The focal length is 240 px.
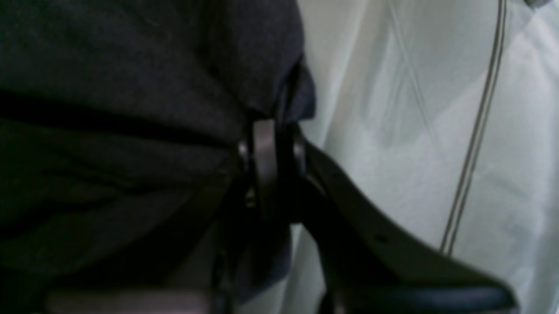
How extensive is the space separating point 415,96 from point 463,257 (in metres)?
0.154

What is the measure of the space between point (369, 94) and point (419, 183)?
0.304 ft

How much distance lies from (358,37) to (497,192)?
200 millimetres

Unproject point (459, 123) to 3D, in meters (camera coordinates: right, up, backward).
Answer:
(0.172, 0.032, -0.229)

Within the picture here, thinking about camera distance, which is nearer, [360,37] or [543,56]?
[360,37]

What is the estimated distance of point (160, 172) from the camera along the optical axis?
0.148 meters

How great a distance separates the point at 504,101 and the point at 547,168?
3.24 inches

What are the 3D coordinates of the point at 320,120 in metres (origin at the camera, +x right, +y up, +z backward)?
(0.035, 0.032, -0.205)

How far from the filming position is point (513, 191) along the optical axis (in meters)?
0.232

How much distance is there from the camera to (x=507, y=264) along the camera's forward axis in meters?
0.222

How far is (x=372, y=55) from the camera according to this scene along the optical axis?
0.219m

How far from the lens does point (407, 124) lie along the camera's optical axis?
219 mm

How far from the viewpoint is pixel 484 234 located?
222mm

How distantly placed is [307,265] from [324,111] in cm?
12.9

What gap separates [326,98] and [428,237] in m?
0.153

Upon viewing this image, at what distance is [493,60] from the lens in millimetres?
243

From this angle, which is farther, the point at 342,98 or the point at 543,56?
the point at 543,56

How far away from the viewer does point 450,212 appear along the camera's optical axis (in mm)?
218

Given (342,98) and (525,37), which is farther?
(525,37)

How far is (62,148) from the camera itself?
0.455 feet

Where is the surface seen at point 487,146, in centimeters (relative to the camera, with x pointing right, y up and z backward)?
(20.3, 1.1, -23.2)
